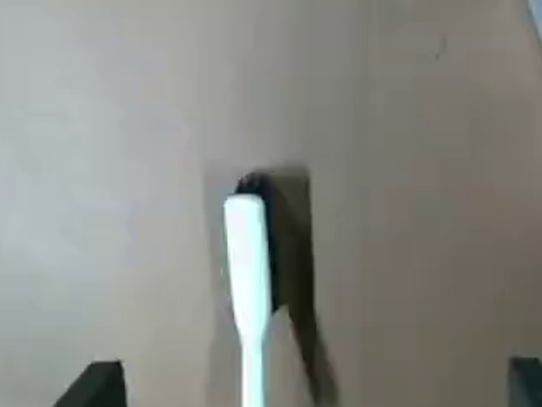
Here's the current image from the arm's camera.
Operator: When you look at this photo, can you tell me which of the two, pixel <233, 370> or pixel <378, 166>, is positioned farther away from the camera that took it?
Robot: The farther one is pixel <233, 370>.
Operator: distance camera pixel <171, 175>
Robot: The depth is 703 millimeters.
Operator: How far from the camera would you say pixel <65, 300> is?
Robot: Approximately 770 millimeters.
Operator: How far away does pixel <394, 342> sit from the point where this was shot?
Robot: 704 millimeters.
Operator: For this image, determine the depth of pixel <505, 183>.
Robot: I'd say 630 millimeters.
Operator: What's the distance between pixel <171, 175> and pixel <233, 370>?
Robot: Approximately 224 millimeters.
